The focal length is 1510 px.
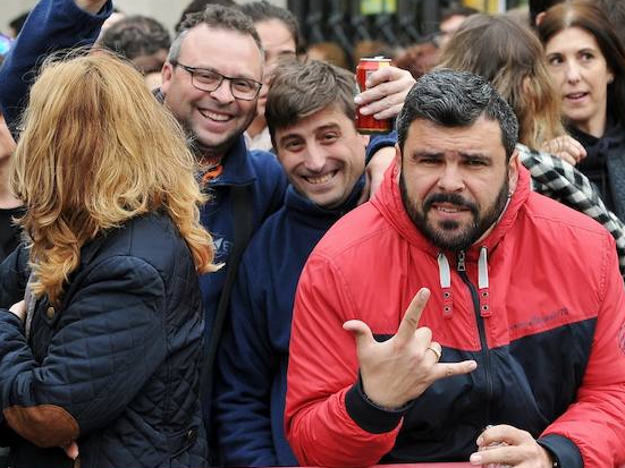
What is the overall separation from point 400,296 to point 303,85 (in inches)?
40.9

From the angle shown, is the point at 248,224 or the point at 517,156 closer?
the point at 517,156

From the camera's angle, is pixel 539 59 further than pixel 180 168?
Yes

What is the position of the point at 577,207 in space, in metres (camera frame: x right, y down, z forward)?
(0.76, -0.07, 4.29)

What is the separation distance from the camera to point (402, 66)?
7.20m

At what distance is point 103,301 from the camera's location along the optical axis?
3640 millimetres

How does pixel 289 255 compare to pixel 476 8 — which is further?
pixel 476 8

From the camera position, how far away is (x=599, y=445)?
350 cm

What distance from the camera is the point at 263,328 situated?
4287mm

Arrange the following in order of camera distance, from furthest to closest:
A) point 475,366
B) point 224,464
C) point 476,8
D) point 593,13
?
point 476,8
point 593,13
point 224,464
point 475,366

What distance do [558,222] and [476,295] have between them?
32 cm

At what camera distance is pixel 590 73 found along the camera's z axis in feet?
16.9

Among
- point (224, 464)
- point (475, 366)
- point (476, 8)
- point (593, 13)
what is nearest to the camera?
point (475, 366)

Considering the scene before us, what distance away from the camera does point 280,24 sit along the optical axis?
6.31 meters

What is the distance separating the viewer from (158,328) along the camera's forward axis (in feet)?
12.1

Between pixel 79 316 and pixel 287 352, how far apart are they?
2.60 ft

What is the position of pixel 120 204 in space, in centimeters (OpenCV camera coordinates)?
(-47, -7, 373)

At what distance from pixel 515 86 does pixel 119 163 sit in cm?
144

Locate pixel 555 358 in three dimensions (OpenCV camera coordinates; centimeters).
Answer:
(59, 30, 368)

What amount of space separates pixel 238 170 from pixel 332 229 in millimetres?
807

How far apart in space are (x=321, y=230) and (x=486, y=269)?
2.78 ft

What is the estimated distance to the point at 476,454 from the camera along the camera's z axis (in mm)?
3356

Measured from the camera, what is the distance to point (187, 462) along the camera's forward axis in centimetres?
382
